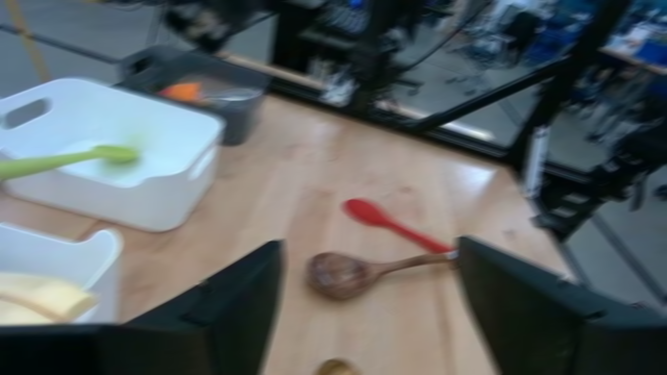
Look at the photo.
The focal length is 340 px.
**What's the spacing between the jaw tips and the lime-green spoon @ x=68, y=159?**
34 cm

